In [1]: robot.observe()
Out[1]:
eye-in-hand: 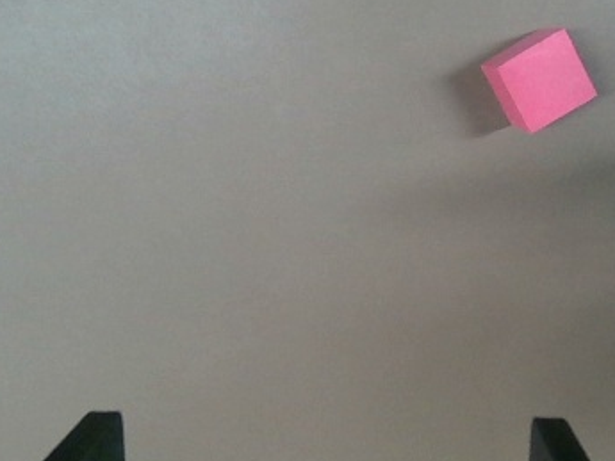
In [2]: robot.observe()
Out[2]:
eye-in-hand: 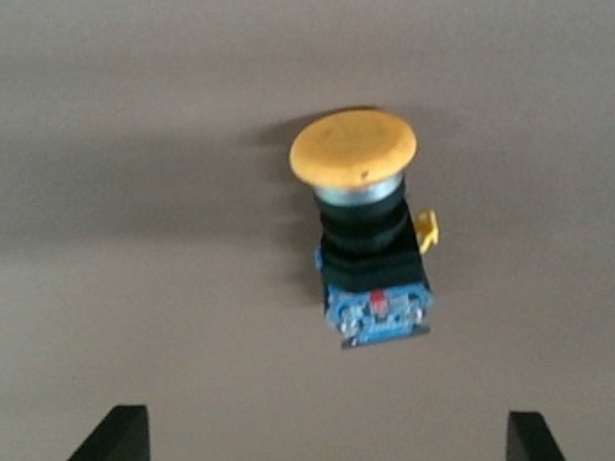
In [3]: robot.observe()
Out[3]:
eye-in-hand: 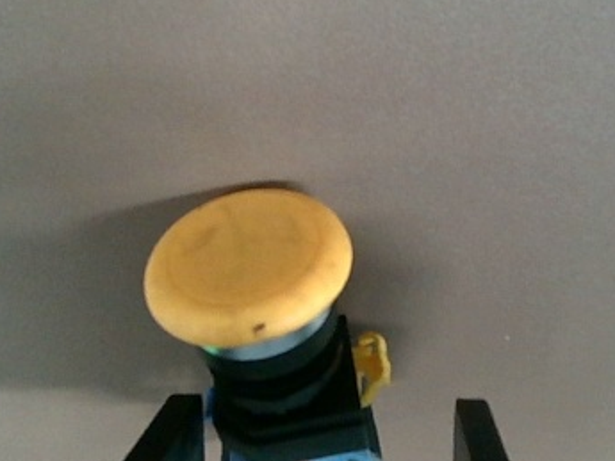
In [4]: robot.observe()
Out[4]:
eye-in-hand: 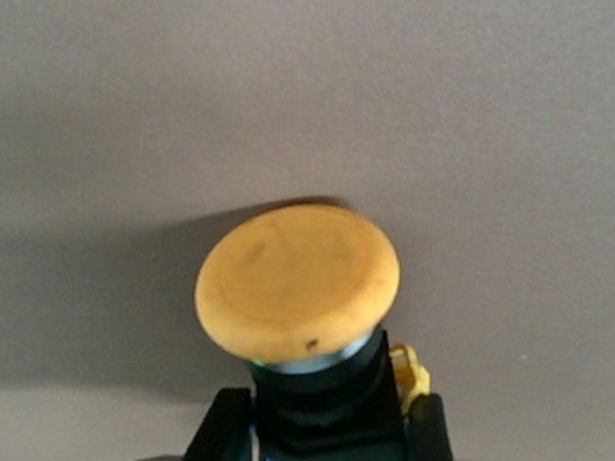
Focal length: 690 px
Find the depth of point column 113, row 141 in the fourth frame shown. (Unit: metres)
The image puts point column 113, row 141 in the fourth frame shown at a depth of 0.133 m.

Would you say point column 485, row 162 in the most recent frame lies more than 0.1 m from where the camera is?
Yes.

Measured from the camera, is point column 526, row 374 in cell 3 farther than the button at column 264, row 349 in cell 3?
Yes.

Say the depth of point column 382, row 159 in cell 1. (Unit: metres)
Point column 382, row 159 in cell 1 is at a depth of 0.589 m.

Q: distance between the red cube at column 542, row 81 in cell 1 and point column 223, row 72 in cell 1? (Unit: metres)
A straight line from the red cube at column 542, row 81 in cell 1 to point column 223, row 72 in cell 1 would be 0.258 m long.

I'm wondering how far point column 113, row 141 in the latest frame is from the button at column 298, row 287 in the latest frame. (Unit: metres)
Between the button at column 298, row 287 in the latest frame and point column 113, row 141 in the latest frame, the distance is 0.045 m.

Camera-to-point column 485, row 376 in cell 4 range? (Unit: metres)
The z-distance from the camera to point column 485, row 376 in cell 4 is 0.181 m.

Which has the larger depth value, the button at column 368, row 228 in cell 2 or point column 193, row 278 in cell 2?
Comparing how far the button at column 368, row 228 in cell 2 and point column 193, row 278 in cell 2 are from the camera, the farther is point column 193, row 278 in cell 2.

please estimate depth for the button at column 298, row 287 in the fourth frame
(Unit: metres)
The estimated depth of the button at column 298, row 287 in the fourth frame from the camera is 0.126 m.

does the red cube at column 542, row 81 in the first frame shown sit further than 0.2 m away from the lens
Yes.

